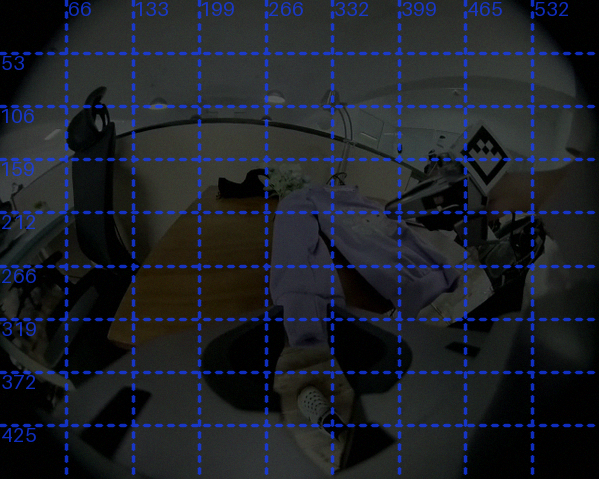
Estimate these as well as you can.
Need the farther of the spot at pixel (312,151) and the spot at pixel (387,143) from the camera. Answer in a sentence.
Of the spot at pixel (312,151) and the spot at pixel (387,143), the more distant from the viewpoint is the spot at pixel (387,143).
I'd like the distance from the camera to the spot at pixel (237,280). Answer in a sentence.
From where the picture was taken, the spot at pixel (237,280) is about 6.8 in away.
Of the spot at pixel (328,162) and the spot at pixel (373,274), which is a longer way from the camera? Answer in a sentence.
For the spot at pixel (328,162) versus the spot at pixel (373,274), the deeper object is the spot at pixel (328,162).
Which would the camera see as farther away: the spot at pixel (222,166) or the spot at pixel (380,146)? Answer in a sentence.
Checking the spot at pixel (222,166) against the spot at pixel (380,146), the farther from the camera turns out to be the spot at pixel (380,146).
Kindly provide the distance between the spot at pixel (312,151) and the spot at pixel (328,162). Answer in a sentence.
The segment joining the spot at pixel (312,151) and the spot at pixel (328,162) has a length of 3.8 in.
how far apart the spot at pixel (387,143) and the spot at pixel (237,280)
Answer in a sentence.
The estimated distance from the spot at pixel (237,280) to the spot at pixel (387,143) is 183.7 in.
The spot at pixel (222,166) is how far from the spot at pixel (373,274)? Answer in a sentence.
The distance from the spot at pixel (373,274) to the spot at pixel (222,166) is 24.7 in.
